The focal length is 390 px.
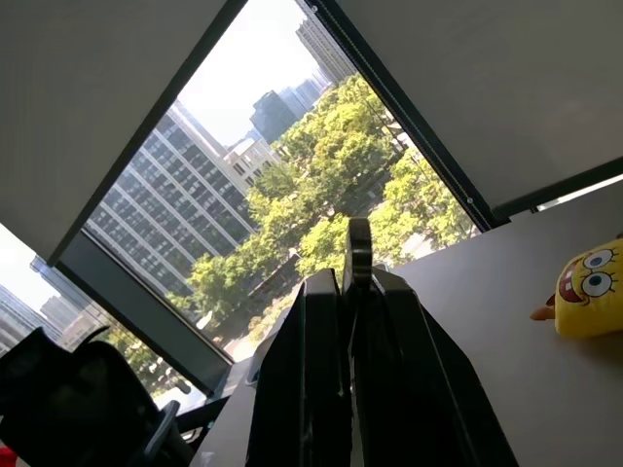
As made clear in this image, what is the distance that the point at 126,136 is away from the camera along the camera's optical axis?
2.899 ft

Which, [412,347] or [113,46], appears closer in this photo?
[412,347]

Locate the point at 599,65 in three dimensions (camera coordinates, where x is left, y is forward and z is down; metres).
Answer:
(-0.411, 0.537, -0.242)

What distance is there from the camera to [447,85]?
0.644m

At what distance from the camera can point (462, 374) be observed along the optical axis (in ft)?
0.214

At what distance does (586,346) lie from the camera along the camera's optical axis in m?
0.340

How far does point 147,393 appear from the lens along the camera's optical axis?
3.632 feet

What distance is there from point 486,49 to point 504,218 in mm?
302

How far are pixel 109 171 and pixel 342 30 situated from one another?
0.665 m

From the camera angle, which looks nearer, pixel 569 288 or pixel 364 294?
pixel 364 294

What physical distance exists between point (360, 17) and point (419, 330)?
698 mm

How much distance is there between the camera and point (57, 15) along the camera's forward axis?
2.533 ft

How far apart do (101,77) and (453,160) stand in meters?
0.753

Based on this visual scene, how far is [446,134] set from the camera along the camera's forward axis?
699 millimetres

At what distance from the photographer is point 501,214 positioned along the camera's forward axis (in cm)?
71.3

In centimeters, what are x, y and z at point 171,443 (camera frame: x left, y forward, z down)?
(37.0, 103.2, 56.1)

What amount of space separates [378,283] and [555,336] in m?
0.375

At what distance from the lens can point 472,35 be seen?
57.6 centimetres

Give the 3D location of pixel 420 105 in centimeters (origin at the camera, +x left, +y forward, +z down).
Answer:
(-20.1, 68.9, -23.6)

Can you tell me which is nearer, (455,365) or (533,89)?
(455,365)

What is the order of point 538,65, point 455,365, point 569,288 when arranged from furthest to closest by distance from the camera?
point 538,65 → point 569,288 → point 455,365

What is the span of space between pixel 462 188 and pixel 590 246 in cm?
32.2

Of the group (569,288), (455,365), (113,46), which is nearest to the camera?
(455,365)
